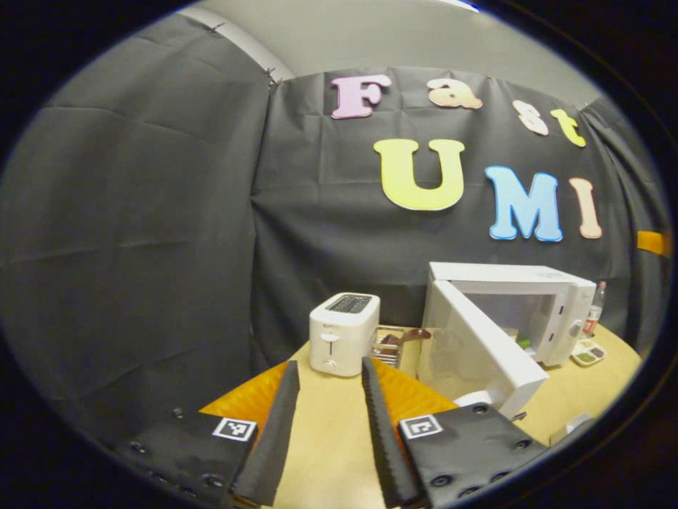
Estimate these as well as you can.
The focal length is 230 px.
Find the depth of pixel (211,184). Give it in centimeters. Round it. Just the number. 70
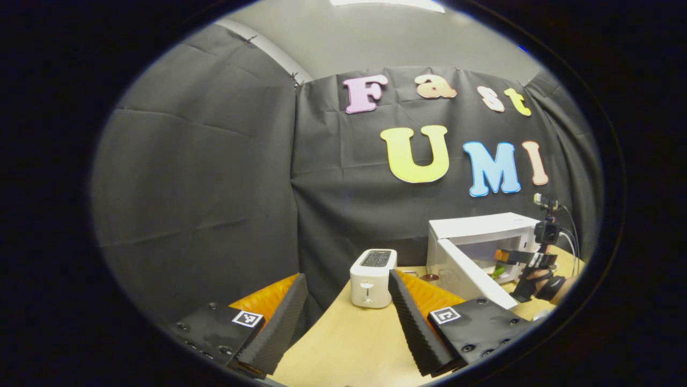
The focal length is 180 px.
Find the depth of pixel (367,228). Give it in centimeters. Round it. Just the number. 82
